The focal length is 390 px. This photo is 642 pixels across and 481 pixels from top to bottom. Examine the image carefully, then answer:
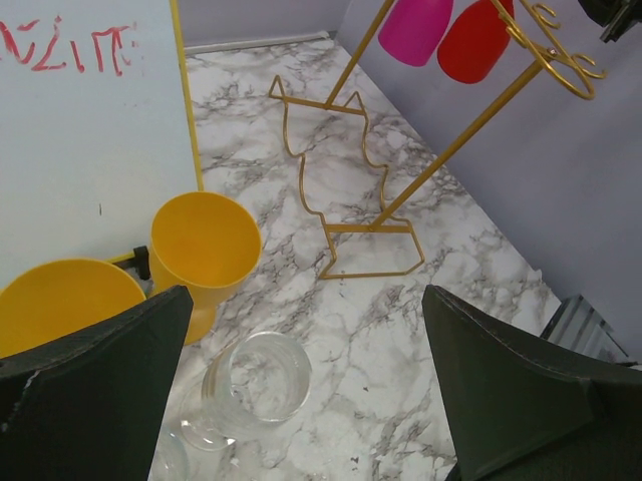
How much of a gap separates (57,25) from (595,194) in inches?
30.15

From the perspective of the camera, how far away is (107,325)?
0.338 ft

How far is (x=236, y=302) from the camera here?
0.46 meters

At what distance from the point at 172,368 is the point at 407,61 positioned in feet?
1.79

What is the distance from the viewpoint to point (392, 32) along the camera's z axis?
0.53m

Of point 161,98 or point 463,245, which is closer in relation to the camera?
point 161,98

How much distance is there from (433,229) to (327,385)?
343 mm

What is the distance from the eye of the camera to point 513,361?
80 millimetres

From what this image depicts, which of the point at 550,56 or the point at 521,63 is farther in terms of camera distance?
the point at 521,63

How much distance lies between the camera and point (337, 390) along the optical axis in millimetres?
460

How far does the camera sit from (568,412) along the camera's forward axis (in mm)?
62

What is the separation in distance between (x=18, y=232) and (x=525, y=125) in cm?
74.4

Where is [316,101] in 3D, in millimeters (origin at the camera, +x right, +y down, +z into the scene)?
(-14, -261, 713)

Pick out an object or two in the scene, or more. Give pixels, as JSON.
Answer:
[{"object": "clear glass", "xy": [256, 385]}]

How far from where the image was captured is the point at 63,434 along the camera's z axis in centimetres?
7.7

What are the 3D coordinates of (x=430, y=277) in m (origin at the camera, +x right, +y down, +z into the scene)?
(0.167, 0.050, 0.616)

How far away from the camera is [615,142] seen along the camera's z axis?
61.5 cm

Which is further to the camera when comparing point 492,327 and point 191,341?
point 191,341
